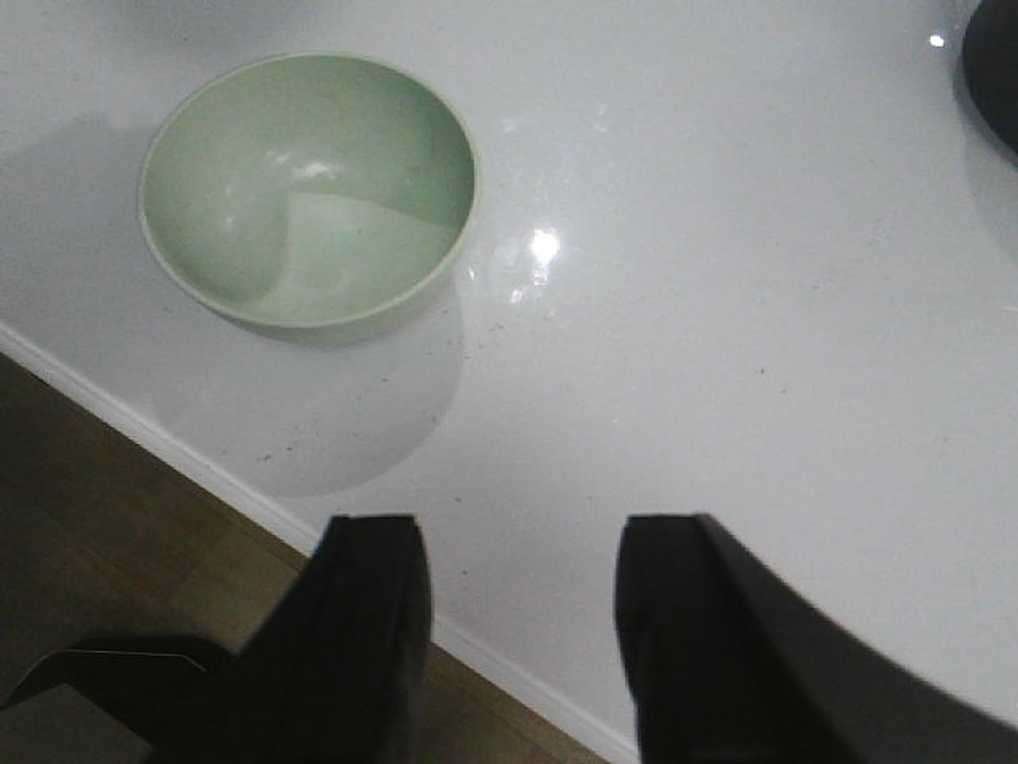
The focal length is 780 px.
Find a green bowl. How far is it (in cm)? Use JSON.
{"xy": [310, 191], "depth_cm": 36.4}
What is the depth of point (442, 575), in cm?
30.6
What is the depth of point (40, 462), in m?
1.07
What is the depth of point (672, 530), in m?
0.11
